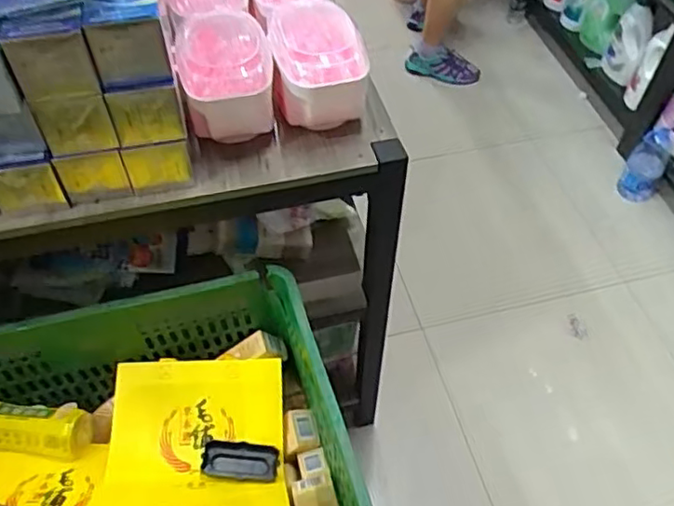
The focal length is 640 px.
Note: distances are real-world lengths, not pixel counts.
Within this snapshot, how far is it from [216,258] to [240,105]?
39.2cm

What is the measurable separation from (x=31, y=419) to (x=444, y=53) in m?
1.719

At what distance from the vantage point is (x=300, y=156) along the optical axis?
821mm

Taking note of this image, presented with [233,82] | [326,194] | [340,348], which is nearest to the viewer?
[233,82]

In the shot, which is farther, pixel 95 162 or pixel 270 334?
pixel 270 334

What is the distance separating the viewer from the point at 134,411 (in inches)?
37.09

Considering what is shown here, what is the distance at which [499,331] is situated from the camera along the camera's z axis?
1626mm

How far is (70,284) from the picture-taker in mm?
1020

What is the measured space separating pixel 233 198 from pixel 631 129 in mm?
1649

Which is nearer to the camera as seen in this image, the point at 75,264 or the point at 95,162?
the point at 95,162

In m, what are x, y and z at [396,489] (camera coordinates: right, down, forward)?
(0.131, 0.521, 1.408)

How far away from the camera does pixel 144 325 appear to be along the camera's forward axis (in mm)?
934

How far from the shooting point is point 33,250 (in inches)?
31.02

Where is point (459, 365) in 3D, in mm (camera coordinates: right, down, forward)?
(303, 278, 1571)

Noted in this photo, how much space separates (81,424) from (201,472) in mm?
201

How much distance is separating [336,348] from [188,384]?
0.364 m

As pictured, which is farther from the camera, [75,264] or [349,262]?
[349,262]

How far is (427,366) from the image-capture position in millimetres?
1562

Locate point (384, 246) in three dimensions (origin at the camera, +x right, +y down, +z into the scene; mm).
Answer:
(71, -10, 953)

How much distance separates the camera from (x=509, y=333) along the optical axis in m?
1.621

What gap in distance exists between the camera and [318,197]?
0.845 meters

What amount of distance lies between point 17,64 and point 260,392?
551 mm

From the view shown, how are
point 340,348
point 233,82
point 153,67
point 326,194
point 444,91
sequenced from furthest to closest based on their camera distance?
point 444,91, point 340,348, point 326,194, point 233,82, point 153,67
